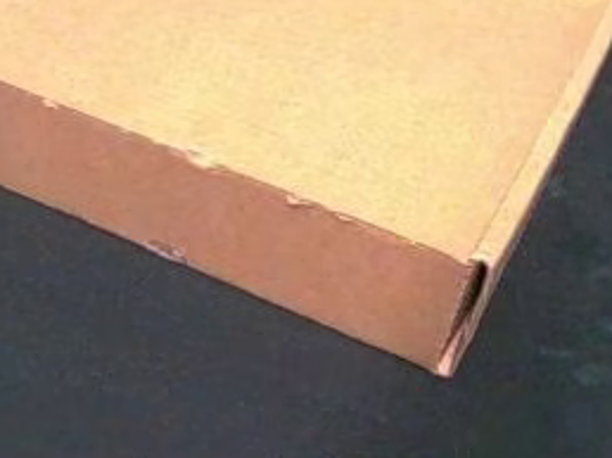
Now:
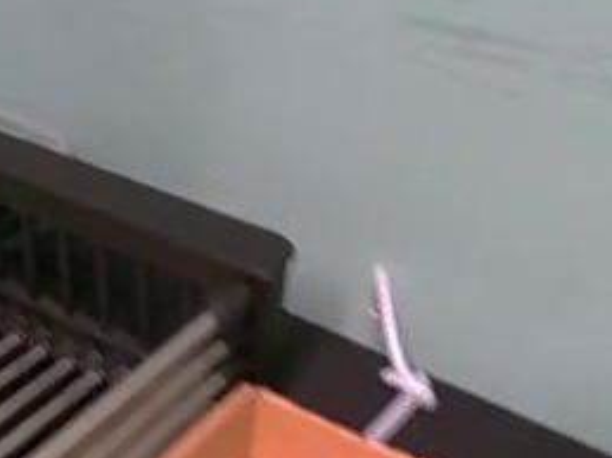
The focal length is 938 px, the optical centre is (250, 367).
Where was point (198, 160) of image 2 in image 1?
out of view
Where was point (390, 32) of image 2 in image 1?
out of view
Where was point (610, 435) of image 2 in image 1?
out of view
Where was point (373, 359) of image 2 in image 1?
out of view
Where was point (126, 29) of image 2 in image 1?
out of view
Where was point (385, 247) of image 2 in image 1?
out of view
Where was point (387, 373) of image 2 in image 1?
out of view
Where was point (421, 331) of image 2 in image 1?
out of view
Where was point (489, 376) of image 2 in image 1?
out of view
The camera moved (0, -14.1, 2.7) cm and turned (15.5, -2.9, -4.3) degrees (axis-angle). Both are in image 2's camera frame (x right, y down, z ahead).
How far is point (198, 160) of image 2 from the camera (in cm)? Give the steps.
In image 1: out of view, so can't triangulate
Depth ≈ 48.5 cm
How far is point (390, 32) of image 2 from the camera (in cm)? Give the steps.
In image 1: out of view, so can't triangulate
Depth ≈ 38.7 cm
